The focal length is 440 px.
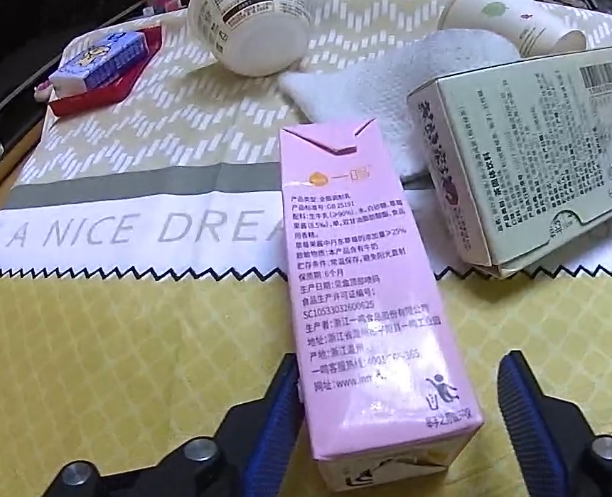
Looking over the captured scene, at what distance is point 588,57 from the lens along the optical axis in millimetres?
146

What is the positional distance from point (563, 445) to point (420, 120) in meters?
0.128

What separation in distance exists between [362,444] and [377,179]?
0.084m

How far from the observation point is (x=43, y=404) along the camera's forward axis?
15.3 cm

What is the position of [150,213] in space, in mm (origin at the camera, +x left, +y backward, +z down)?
(81, -216, -18)

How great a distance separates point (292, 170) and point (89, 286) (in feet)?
0.383

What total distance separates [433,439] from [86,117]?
0.324 m

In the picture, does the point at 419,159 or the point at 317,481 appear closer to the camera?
the point at 317,481

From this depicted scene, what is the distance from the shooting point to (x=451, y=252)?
17.6cm

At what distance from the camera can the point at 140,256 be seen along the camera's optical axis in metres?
0.198

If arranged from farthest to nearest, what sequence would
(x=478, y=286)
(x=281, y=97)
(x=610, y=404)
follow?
(x=281, y=97) → (x=478, y=286) → (x=610, y=404)

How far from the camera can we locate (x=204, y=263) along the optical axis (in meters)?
0.190

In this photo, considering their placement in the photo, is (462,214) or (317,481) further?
(462,214)

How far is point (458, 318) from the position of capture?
15.5cm

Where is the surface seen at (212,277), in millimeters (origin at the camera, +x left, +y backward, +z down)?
(40, -184, 12)

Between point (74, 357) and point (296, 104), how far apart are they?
0.192m

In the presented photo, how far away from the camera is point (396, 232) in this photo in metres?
0.123

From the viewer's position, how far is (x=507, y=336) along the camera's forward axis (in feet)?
0.483

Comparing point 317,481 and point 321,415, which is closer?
point 321,415

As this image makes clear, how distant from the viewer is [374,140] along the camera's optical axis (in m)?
0.153

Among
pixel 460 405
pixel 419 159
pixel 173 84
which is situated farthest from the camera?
pixel 173 84

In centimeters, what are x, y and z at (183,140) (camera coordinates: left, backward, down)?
(7.6, -25.6, -6.5)

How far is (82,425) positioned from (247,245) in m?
0.105
